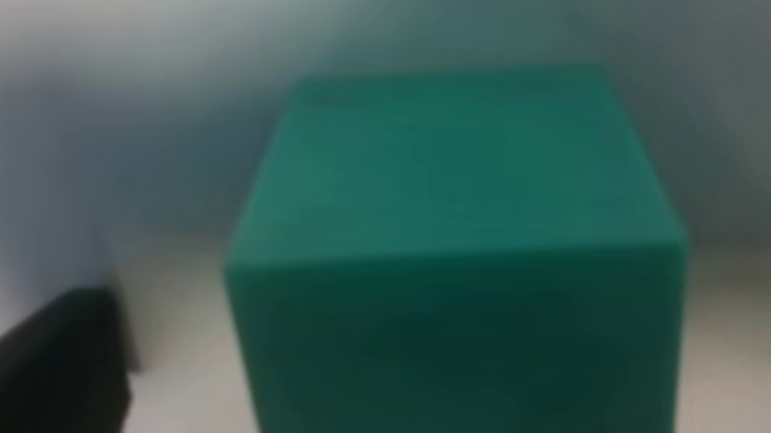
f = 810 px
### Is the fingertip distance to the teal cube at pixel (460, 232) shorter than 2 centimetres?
Nope

